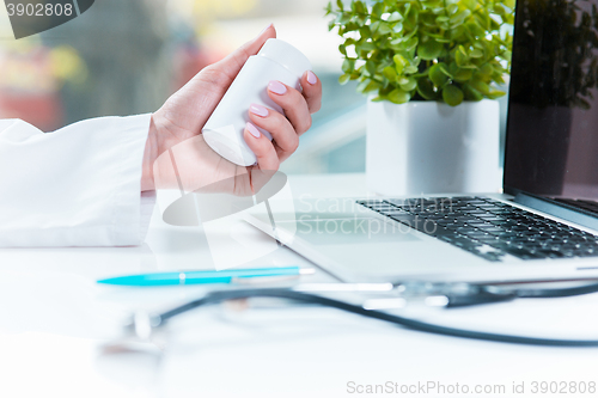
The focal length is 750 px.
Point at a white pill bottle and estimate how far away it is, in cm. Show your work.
Position in the image: (250, 93)
Edges: (217, 152), (290, 44)
Size in pixels = √((290 - 217)² + (152 - 44)²) = 130 px
Physical size ≈ 9.1 cm
Depth = focal length × physical size / size in pixels = 750 × 9.1 / 130 = 52.5 cm
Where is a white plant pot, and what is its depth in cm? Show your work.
Position in the image: (433, 147)
Edges: (366, 149), (498, 147)
Size in pixels = √((498 - 366)² + (149 - 147)²) = 132 px
Physical size ≈ 12.0 cm
Depth = focal length × physical size / size in pixels = 750 × 12.0 / 132 = 68.2 cm
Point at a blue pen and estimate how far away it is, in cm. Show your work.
Position in the image: (203, 276)
Edges: (98, 281), (311, 269)
Size in pixels = √((311 - 98)² + (281 - 269)²) = 213 px
Physical size ≈ 11.7 cm
Depth = focal length × physical size / size in pixels = 750 × 11.7 / 213 = 41.2 cm
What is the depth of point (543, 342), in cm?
37.8
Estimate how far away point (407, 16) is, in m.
0.66
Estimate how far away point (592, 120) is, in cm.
52.9
